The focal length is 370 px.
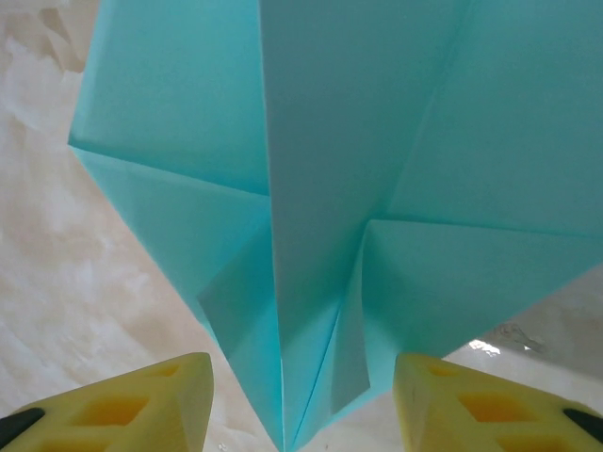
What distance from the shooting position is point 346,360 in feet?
0.326

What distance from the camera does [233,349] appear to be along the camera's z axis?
10.1cm

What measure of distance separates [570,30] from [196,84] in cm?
8.6

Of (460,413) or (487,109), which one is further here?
(487,109)

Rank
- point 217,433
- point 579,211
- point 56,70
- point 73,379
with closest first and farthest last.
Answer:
1. point 579,211
2. point 56,70
3. point 217,433
4. point 73,379

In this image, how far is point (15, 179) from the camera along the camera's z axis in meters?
0.155

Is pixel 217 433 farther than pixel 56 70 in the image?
Yes

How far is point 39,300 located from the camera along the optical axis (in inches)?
6.87

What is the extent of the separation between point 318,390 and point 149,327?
0.080m

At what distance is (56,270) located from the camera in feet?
0.535

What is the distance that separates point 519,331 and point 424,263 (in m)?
0.032

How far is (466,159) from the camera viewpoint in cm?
8.9

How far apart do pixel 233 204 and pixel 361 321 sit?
46mm

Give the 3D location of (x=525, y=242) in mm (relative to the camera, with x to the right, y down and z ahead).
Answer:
(54, 3, 89)

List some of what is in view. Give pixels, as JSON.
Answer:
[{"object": "narrow light turquoise paper plane", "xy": [320, 187]}]

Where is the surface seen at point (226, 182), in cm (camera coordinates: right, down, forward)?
(-2.0, -1.3, 9.8)

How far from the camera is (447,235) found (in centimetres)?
9.2

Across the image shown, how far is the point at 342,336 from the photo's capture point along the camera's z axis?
101 mm
